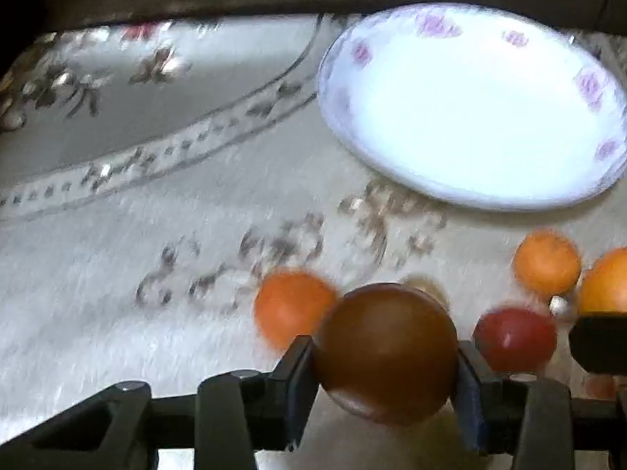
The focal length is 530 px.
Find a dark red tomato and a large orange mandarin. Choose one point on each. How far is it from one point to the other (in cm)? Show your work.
Dark red tomato: at (517, 338), depth ≈ 19.4 cm
Large orange mandarin: at (293, 300), depth ≈ 19.1 cm
Gap across the image ≈ 8.6 cm
Depth gap = 19.4 − 19.1 = 0.3 cm
Total distance = √(gap across the image² + depth gap²) = √(8.6² + 0.3²) = 8.6 cm
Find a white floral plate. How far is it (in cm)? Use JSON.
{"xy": [474, 105], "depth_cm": 30.6}
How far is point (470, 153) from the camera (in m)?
0.28
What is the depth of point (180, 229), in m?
0.24
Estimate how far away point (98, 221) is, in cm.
23.3
